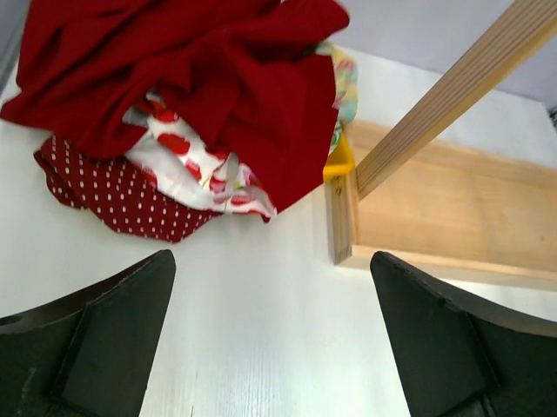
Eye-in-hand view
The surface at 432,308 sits 3.6 inches from the camera.
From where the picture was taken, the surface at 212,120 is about 13.9 inches away.
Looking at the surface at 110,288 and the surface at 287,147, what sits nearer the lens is the surface at 110,288.
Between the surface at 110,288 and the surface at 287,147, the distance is 12.3 inches.
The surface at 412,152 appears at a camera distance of 15.9 inches.
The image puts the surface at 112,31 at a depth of 14.4 inches.
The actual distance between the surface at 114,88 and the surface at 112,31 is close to 2.5 inches.
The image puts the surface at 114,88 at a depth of 14.2 inches.
